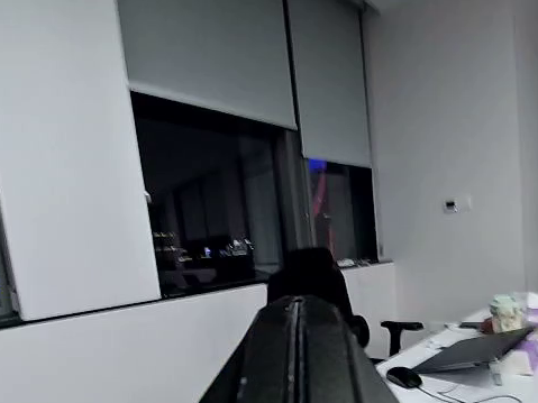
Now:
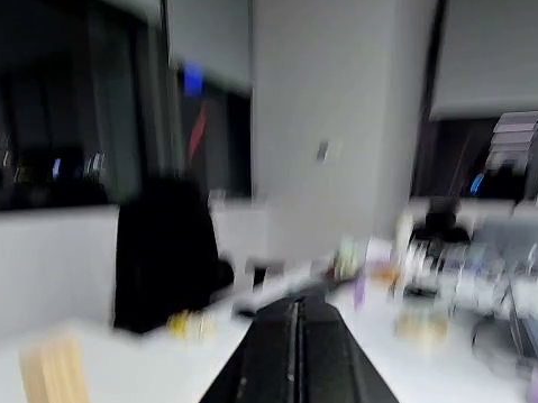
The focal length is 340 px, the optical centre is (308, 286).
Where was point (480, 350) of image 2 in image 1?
out of view
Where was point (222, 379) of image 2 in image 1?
on the gripper
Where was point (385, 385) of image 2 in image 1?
on the gripper
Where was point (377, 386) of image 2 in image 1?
on the gripper
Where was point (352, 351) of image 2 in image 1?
on the gripper
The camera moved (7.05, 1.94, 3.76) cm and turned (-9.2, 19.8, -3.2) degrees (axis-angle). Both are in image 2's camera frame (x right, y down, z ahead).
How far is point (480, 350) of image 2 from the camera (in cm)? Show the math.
Match in image 1: out of view, so can't triangulate
Depth: about 73.0 cm
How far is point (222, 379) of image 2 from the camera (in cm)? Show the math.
Match in image 1: it moves with the camera, so can't triangulate
Depth: about 6.7 cm
